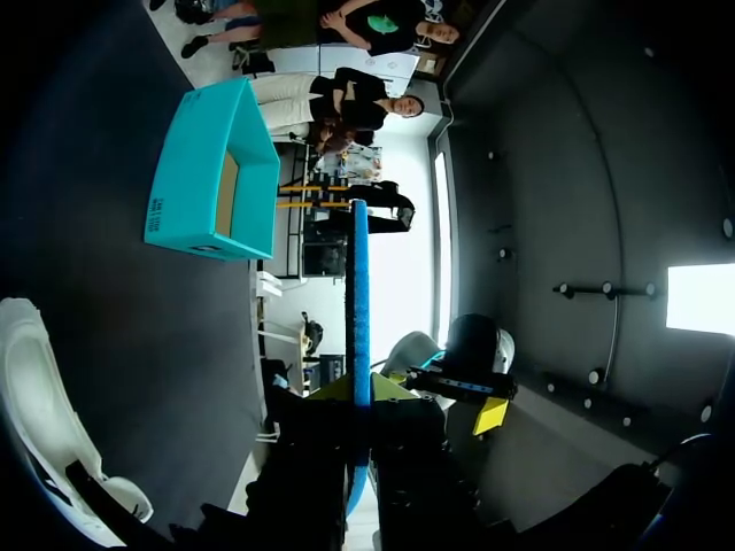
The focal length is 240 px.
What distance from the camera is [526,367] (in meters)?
2.298

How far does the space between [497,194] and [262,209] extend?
323.4cm

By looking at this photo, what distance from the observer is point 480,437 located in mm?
2910

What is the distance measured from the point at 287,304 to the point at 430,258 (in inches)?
78.59

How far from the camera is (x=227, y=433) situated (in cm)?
49.8

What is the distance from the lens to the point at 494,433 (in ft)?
8.640

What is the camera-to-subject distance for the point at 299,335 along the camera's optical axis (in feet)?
8.041

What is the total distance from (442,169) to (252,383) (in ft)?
10.596

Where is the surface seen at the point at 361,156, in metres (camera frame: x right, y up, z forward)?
(-0.062, 1.792, 3.166)

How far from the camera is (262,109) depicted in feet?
3.786

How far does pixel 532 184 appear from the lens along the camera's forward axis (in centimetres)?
216.2

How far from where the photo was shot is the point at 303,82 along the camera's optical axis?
3.533ft

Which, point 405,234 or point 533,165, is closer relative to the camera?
point 533,165

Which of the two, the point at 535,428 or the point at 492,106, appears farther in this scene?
the point at 492,106

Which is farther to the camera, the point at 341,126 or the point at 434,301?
the point at 434,301

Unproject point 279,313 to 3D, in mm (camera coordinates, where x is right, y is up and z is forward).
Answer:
(-1090, -415, 2933)

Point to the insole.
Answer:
(358, 299)

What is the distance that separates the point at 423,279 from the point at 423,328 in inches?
26.71
